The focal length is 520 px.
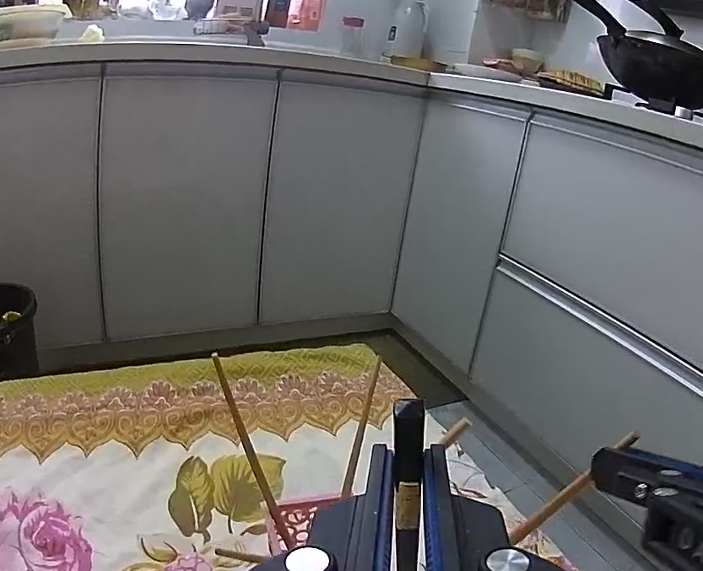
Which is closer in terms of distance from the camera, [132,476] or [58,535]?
[58,535]

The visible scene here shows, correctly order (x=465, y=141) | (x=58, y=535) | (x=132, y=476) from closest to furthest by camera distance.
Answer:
(x=58, y=535) < (x=132, y=476) < (x=465, y=141)

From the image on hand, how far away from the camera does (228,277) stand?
4.149 feet

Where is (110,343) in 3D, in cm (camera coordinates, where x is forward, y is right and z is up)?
(118.1, -59.8, -13.0)

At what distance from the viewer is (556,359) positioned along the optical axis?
3.156 feet

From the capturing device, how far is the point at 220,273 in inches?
49.35

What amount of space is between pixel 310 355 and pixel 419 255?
67.7 centimetres

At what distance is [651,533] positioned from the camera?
11.3cm

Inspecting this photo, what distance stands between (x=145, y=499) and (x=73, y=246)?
0.775 meters

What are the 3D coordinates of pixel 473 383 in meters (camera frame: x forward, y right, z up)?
(1.257, 0.304, -0.243)

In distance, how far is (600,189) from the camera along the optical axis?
2.765 feet

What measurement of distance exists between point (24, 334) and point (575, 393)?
1061 millimetres

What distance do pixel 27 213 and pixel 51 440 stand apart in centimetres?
67.4

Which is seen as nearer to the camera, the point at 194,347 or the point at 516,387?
the point at 516,387

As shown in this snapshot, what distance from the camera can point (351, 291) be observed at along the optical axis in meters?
1.449

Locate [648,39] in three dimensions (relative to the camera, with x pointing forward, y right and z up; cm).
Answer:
(85.5, 58.6, 52.6)

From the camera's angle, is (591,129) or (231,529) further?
(591,129)

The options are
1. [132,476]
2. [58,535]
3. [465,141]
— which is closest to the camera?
[58,535]

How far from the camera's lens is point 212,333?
130.7cm

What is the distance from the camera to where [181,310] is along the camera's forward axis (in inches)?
48.85

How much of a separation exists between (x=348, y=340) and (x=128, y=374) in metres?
0.901

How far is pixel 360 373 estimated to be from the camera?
750 millimetres

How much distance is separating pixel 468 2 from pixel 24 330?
1555mm
